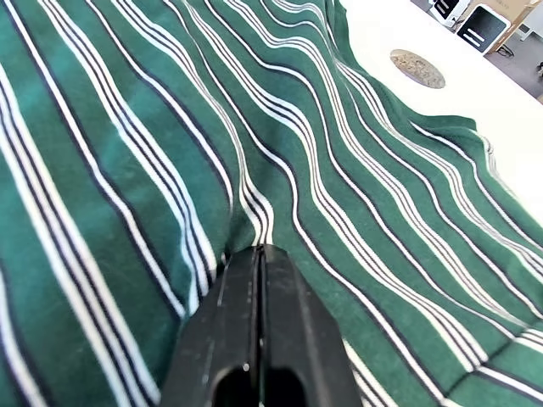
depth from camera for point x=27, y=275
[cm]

Somewhere near 7.3 cm.

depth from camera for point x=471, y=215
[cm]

Somewhere near 14.5 cm.

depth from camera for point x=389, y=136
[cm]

Somewhere near 15.9 cm.

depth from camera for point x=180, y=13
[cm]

Somewhere near 15.5 cm.

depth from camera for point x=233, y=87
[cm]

Somewhere near 12.8 cm.

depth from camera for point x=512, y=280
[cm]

Somewhere near 12.7 cm.

